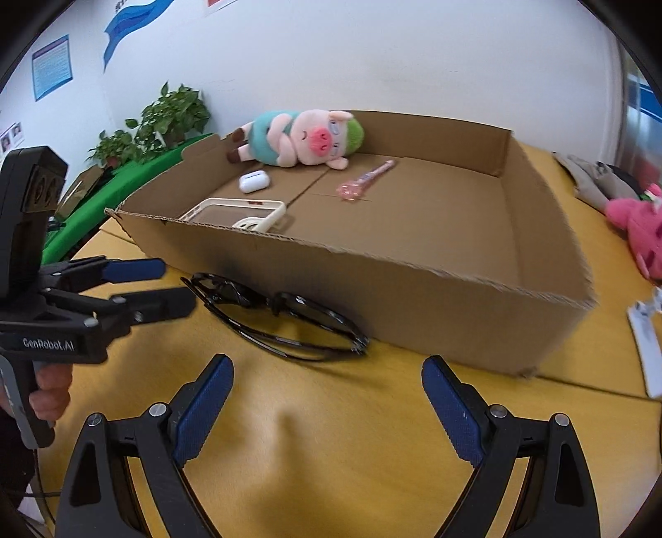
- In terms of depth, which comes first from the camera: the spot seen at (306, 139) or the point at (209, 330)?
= point at (209, 330)
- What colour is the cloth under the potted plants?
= The cloth under the plants is green.
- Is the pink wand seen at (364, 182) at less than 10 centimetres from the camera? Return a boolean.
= False
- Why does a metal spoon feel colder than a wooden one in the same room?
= Metal conducts heat away from your hand faster than wood does.
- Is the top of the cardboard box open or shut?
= Wide open
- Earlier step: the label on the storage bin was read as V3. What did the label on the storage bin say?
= The label on the storage bin said V3.
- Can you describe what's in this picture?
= A gripper faces a yellow table where a pair of glasses lies in front of a cardboard box holding a plush toy and a few small items, while a hand holds another gripper on the left.
